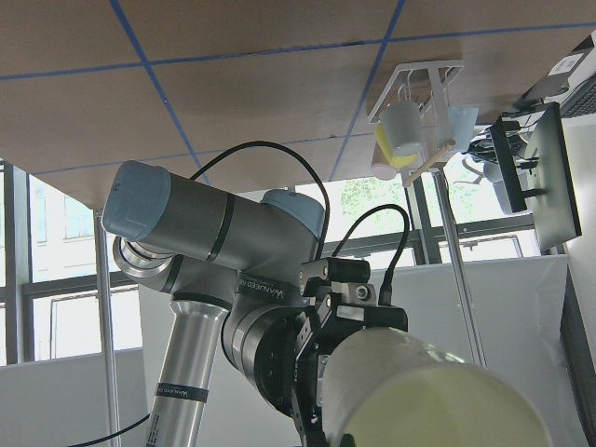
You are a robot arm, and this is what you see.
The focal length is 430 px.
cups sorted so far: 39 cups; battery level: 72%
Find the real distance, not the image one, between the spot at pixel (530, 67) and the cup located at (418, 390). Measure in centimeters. Straight line: 88.7 cm.
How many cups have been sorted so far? 39 cups
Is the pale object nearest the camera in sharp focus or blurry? Blurry
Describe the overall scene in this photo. The view looks tilted or upside down, with a brown tiled surface marked by blue lines across the top and bright windows behind. A grey and silver robot arm with black cables fills the middle, and a blurry pale object is close to the camera at the bottom. A white rack with cups and a dark monitor can be seen on the right.
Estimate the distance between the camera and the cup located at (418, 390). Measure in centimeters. 22.5 cm or so.
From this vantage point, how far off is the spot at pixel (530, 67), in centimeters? 89.1 cm or so.
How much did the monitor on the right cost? The photo can't tell us the monitor's price.
